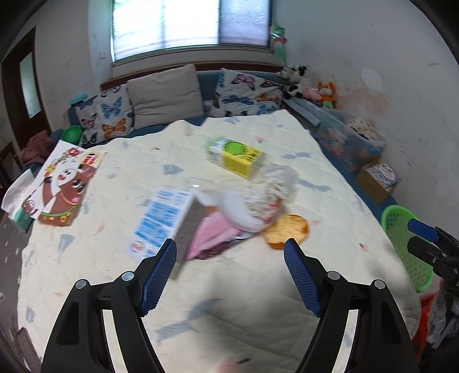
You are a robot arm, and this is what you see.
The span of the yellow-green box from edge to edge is 2.4 inches.
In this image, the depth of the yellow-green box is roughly 12.6 inches.
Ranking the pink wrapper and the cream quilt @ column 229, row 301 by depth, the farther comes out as the pink wrapper.
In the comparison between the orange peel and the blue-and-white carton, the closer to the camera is the blue-and-white carton.
